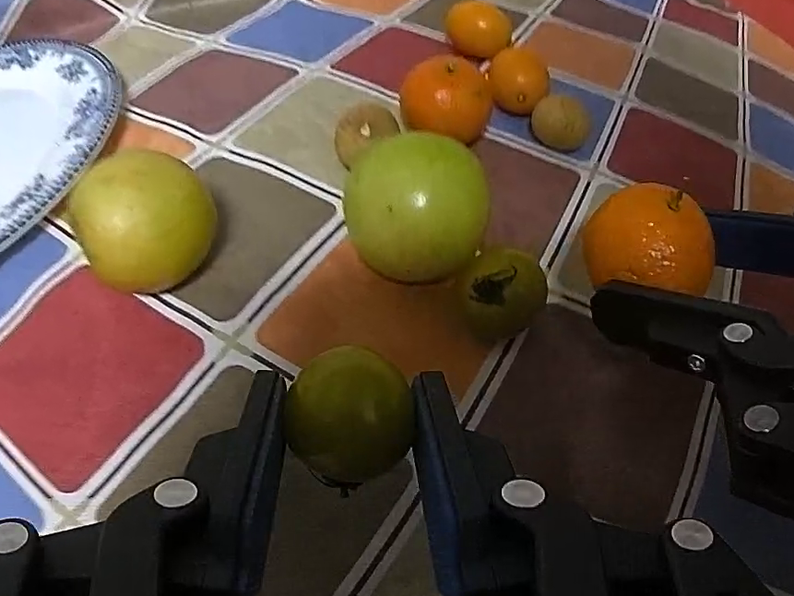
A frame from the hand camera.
Could a parallel gripper set to 1.1cm close around the small green fruit? Answer: no
depth from camera for the bench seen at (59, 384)
I need it in centimetres. Roughly is fine. Answer: approx. 17cm
Camera-to-small green fruit range (centimetres)? Roughly is fine. Answer: approx. 10cm
